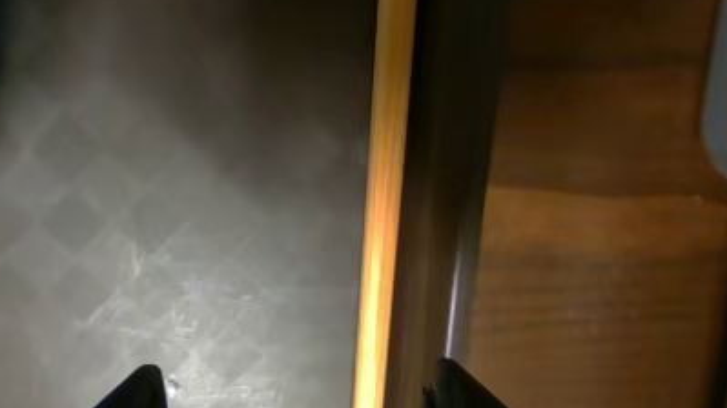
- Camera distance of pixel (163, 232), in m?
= 0.133
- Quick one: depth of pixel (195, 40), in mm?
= 122
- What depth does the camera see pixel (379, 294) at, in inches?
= 5.6
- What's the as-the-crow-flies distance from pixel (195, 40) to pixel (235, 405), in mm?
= 91
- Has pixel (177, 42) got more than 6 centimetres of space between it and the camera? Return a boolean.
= True
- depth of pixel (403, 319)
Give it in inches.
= 5.8
